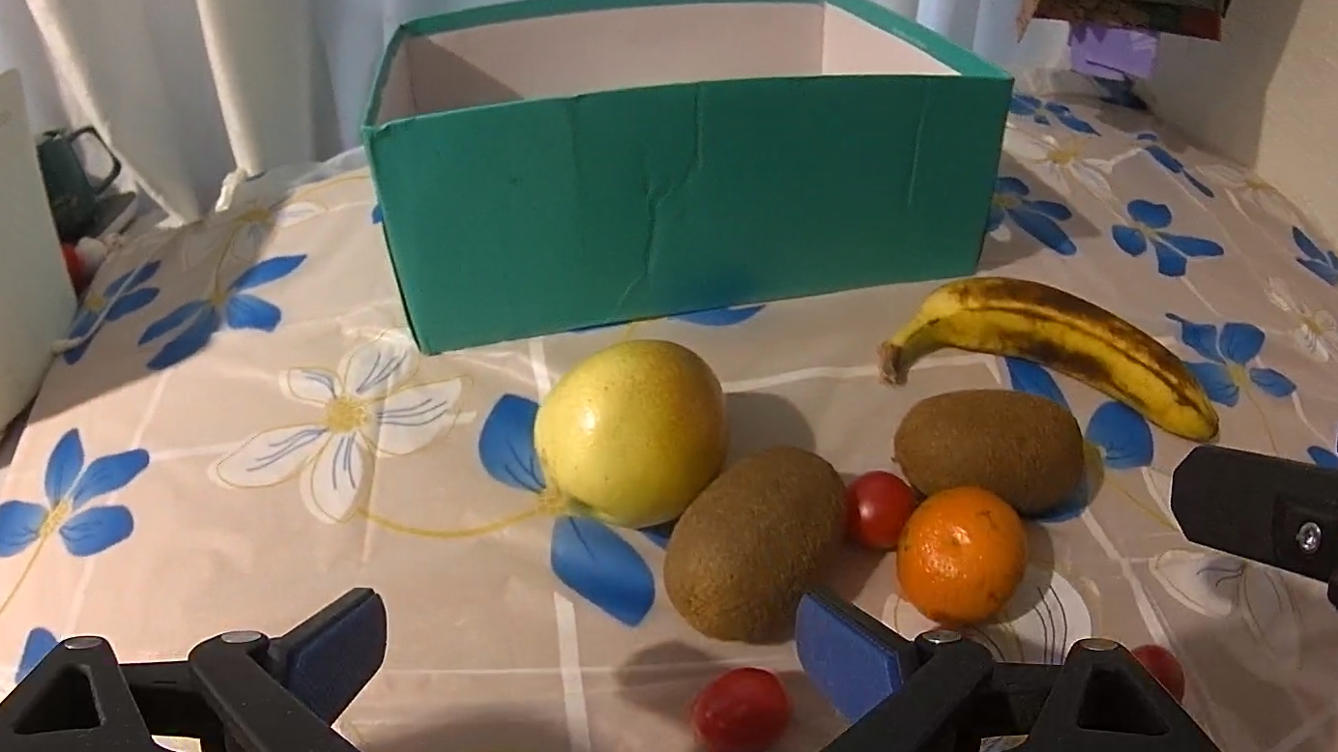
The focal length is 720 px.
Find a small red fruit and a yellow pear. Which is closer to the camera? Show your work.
Small red fruit: at (743, 710), depth ≈ 17.6 cm
Yellow pear: at (631, 426), depth ≈ 21.0 cm
Depths: 17.6 < 21.0
Closer to the camera: small red fruit
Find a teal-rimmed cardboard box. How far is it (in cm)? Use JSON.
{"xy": [583, 160], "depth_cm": 26.1}
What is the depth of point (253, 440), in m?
0.29
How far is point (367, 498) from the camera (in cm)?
26.2
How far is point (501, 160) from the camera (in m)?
0.26
